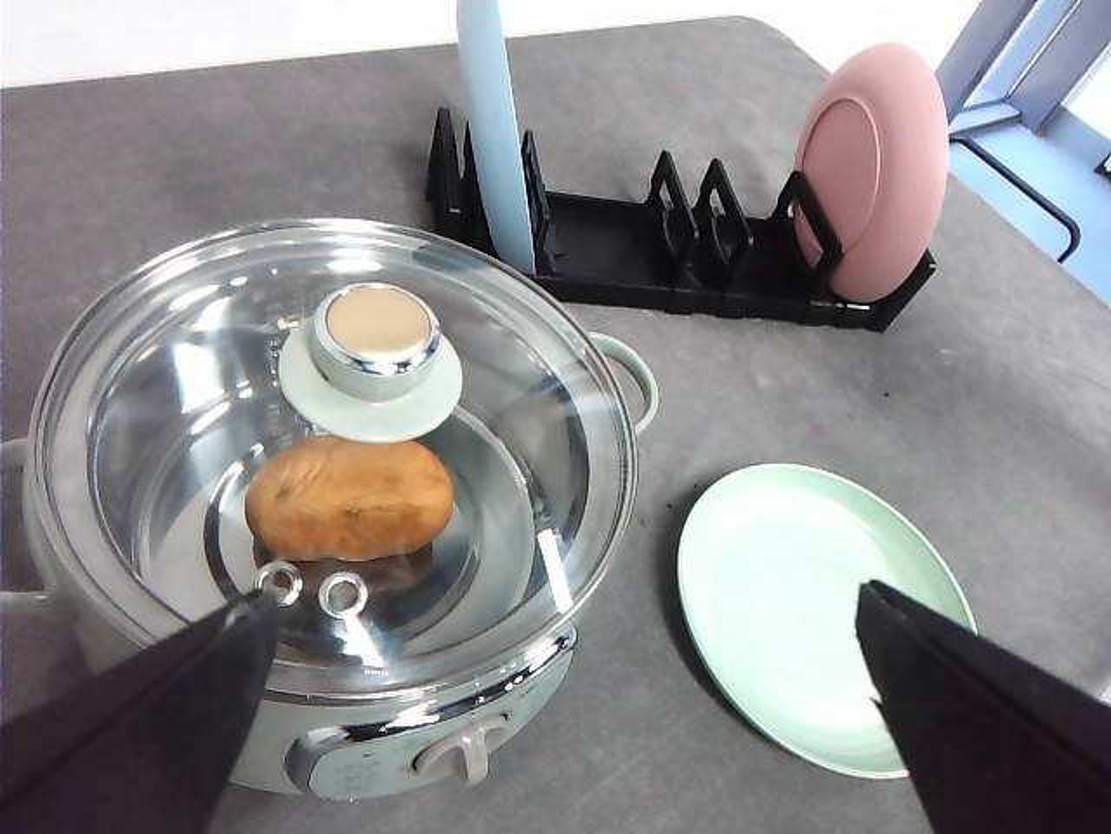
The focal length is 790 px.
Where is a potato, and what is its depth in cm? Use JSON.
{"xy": [334, 496], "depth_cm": 35.7}
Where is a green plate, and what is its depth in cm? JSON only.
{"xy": [782, 546], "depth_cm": 53.3}
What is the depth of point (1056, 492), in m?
0.645
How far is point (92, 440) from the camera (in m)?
0.315
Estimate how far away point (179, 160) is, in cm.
60.3
